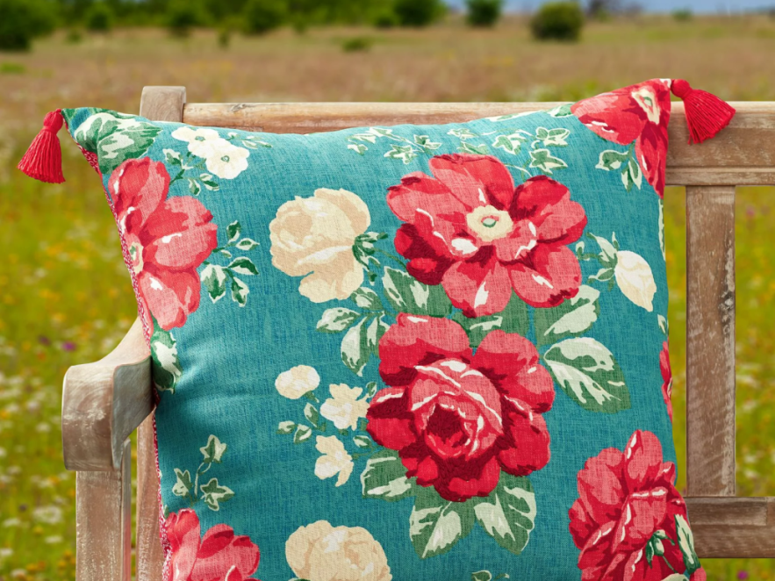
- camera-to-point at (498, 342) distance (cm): 127
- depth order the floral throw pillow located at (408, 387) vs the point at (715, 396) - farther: point at (715, 396)
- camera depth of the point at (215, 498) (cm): 121
